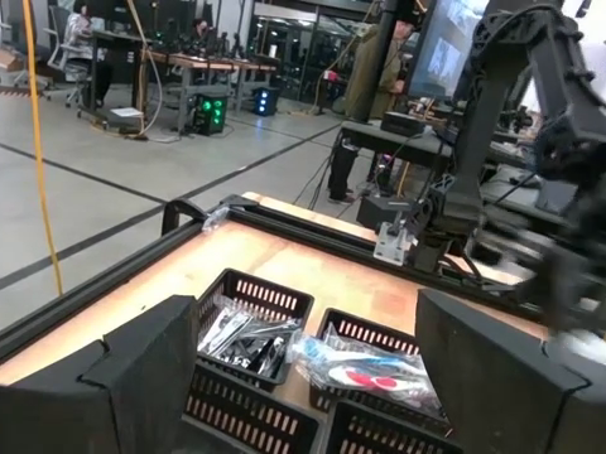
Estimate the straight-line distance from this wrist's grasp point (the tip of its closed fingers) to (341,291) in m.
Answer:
0.510

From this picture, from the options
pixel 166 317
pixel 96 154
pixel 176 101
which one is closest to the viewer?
pixel 166 317

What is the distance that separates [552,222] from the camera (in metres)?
1.037

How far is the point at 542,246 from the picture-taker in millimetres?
354

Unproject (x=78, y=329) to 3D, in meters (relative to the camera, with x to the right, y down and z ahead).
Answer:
(-0.235, 0.108, 0.407)

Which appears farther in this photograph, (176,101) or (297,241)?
(176,101)

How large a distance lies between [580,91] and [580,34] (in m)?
0.088

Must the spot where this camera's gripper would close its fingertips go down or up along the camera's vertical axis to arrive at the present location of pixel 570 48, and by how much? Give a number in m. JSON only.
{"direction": "up", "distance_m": 0.223}

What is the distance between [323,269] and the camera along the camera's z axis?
66.6 cm

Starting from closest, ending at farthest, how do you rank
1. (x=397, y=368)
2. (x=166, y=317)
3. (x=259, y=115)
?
(x=166, y=317) → (x=397, y=368) → (x=259, y=115)

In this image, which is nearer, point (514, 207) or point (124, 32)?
point (514, 207)

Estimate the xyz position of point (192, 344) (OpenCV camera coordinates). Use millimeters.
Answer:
(-26, 28, 93)

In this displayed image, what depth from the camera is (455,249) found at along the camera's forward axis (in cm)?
71.7

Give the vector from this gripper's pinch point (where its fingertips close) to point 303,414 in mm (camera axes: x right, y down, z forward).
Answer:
(-1, 125, 205)

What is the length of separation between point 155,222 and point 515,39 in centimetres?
233.5

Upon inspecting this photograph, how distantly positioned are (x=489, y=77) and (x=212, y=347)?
0.522 metres

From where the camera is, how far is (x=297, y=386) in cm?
41.2

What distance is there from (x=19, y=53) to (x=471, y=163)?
651.1cm

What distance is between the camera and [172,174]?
11.112 ft

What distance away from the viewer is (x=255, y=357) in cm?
41.7

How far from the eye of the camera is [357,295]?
611 mm

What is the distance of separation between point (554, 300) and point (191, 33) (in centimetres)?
515.0

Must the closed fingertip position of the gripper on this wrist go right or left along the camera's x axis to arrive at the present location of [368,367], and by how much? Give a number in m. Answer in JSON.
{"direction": "right", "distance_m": 0.057}

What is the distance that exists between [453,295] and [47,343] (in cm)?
57.9

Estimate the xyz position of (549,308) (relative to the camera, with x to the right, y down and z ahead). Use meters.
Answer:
(0.196, 0.065, 0.341)

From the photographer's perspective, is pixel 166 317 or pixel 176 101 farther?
pixel 176 101

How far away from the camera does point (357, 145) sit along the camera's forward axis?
4.293 ft
